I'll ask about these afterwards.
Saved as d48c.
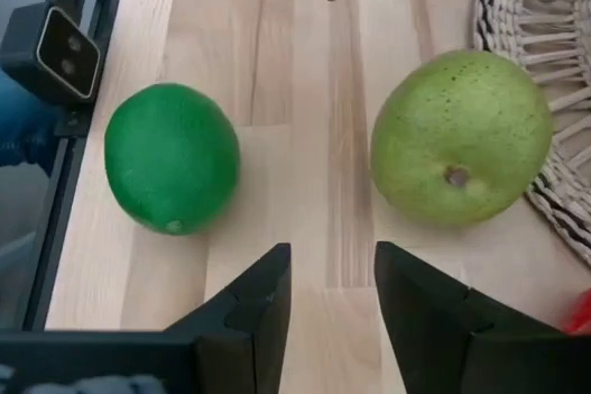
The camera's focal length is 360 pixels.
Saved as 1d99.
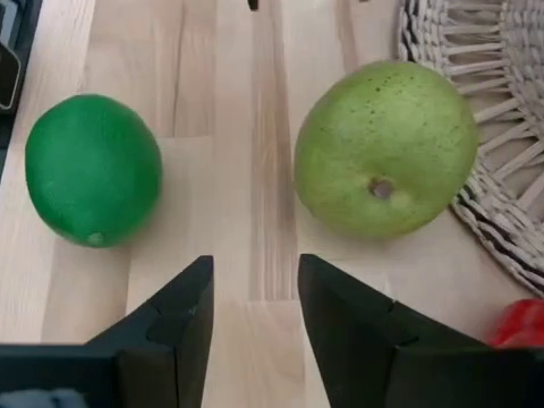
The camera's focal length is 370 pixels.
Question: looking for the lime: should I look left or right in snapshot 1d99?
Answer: left

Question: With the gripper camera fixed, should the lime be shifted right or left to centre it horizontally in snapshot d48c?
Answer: right

